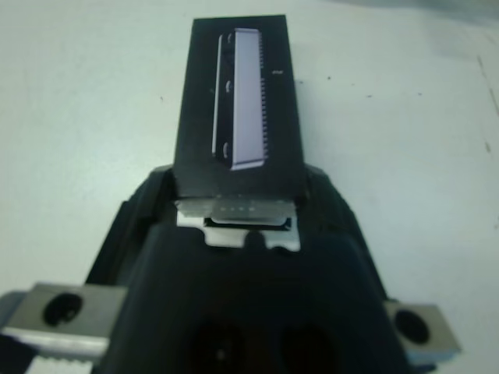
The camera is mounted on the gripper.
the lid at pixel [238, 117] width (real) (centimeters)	5
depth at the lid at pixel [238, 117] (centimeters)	10
